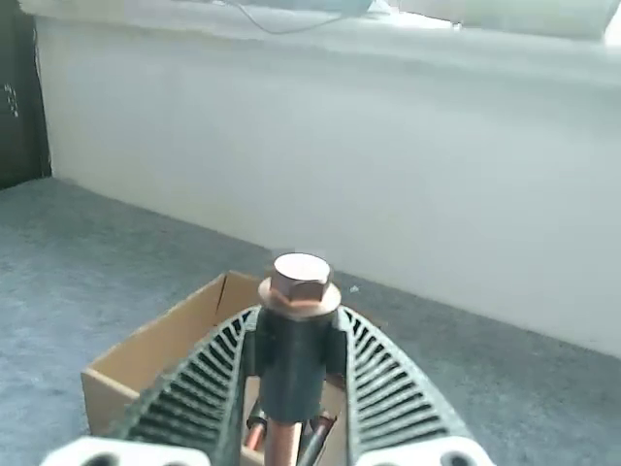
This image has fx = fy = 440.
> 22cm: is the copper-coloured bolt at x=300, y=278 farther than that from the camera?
Nope
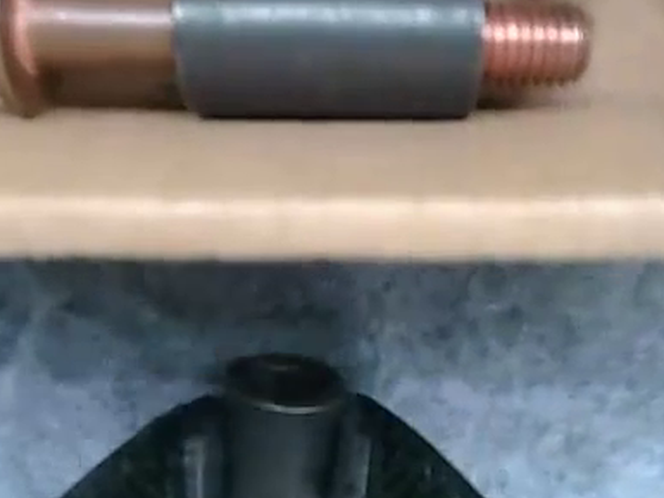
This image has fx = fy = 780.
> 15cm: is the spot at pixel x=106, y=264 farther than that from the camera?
Nope
